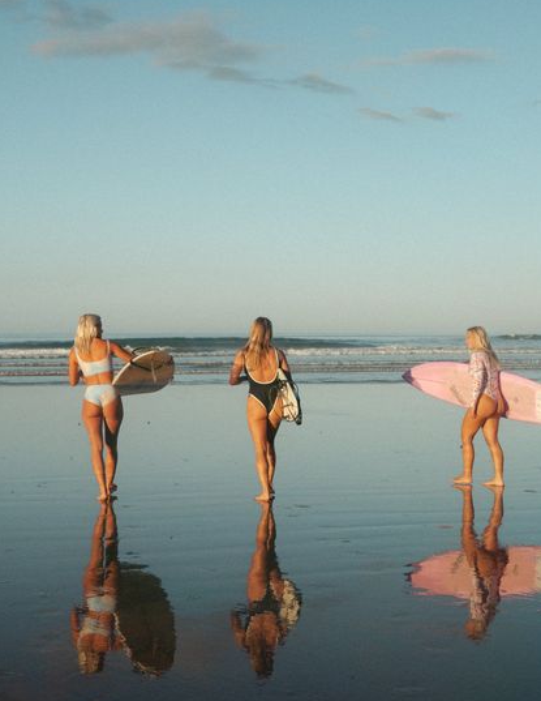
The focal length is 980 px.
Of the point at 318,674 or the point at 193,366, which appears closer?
the point at 318,674

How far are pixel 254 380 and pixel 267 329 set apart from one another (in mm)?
571

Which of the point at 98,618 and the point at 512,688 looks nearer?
the point at 512,688

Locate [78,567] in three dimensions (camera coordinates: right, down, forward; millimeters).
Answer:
(-1337, 1510, 6870)

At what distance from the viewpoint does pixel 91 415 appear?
33.9 ft

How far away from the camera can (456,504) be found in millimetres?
9525

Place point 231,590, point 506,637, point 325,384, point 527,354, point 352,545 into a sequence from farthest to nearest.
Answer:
point 527,354
point 325,384
point 352,545
point 231,590
point 506,637

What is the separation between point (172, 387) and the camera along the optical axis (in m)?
24.2

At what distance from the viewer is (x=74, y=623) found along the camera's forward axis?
5488mm

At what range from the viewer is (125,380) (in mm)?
12349

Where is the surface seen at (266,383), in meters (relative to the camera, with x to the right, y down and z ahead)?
(-0.04, 0.35, 10.52)

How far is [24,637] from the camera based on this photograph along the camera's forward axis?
5.22 metres

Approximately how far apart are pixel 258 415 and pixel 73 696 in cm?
615

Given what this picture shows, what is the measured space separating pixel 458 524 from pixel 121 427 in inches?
315

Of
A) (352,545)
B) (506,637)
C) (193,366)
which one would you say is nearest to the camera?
(506,637)

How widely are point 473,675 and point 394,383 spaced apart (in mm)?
22040

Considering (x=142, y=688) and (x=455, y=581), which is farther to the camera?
(x=455, y=581)

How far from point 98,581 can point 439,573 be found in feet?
7.54

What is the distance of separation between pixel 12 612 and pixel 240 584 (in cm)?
148

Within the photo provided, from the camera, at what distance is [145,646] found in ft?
16.8

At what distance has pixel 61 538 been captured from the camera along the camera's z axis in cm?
786

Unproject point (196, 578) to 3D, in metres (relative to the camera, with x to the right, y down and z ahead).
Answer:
(-0.50, 1.52, 6.55)

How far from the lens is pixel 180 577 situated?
21.6 ft
